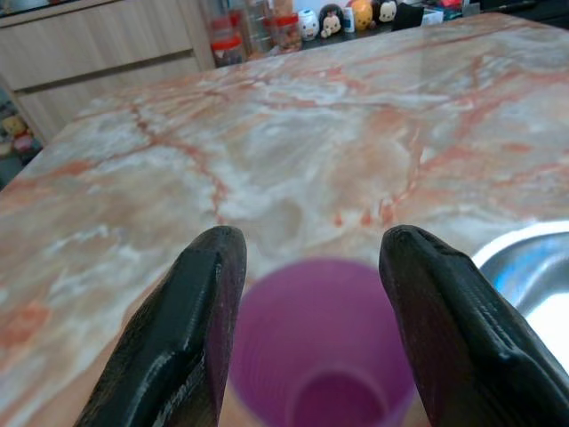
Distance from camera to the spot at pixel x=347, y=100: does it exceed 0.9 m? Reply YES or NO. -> NO.
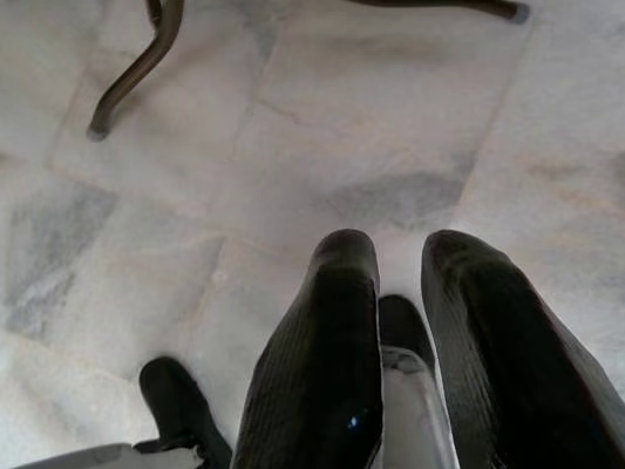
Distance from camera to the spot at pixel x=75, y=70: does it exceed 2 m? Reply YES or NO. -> NO.
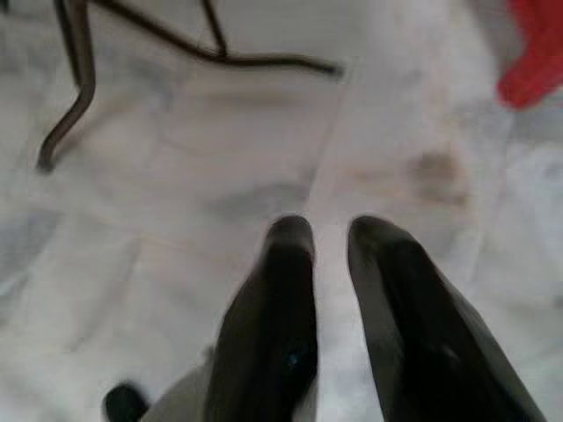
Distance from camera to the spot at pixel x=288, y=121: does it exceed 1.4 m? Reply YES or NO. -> NO.
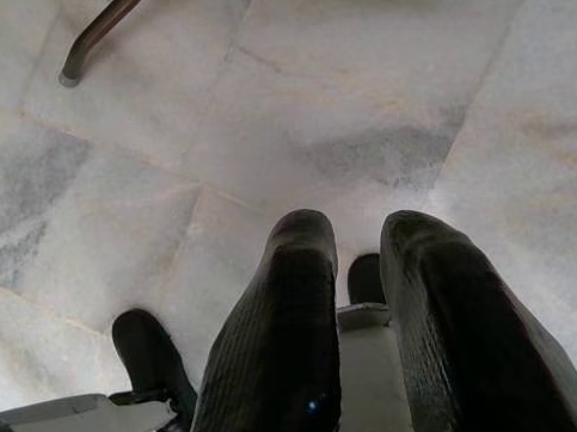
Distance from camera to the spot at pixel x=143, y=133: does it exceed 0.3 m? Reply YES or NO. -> YES.
